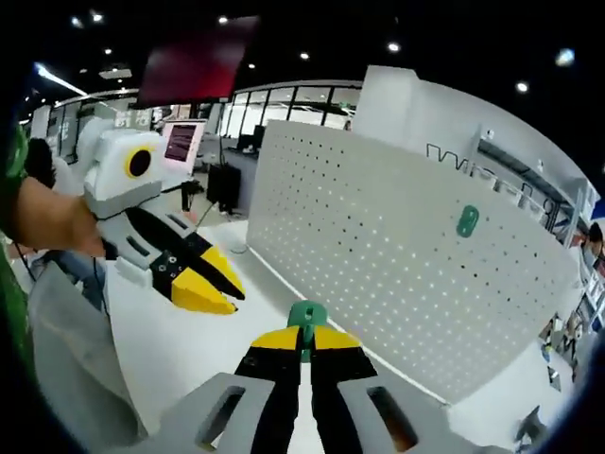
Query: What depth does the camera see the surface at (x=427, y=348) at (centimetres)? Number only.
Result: 26
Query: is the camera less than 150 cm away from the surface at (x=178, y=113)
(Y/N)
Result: N.
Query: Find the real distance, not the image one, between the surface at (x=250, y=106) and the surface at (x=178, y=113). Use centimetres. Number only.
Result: 211
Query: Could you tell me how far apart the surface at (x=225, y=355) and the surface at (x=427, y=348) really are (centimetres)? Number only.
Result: 36
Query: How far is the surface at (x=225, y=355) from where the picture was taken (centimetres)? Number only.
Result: 28
